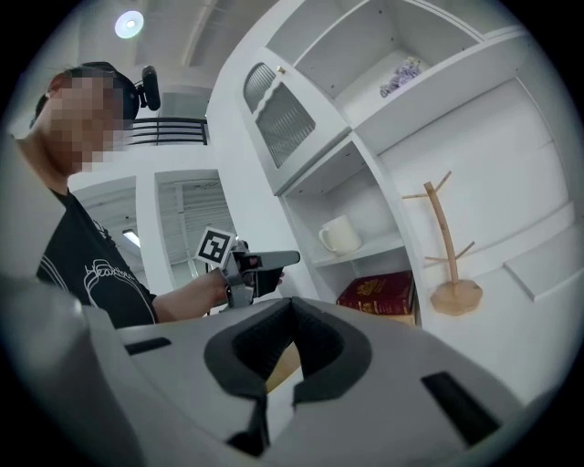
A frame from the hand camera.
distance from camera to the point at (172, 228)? ~249 cm
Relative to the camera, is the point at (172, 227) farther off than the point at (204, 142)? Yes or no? yes
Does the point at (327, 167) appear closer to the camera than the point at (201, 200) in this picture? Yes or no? yes
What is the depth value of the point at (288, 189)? ~42 cm
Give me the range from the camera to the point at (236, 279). ~22 cm
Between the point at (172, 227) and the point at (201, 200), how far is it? ~105 cm
